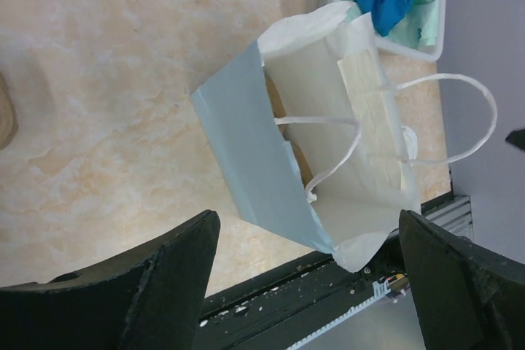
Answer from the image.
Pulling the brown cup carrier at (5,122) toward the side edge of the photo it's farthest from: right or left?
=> right
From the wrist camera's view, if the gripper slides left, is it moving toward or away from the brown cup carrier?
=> toward
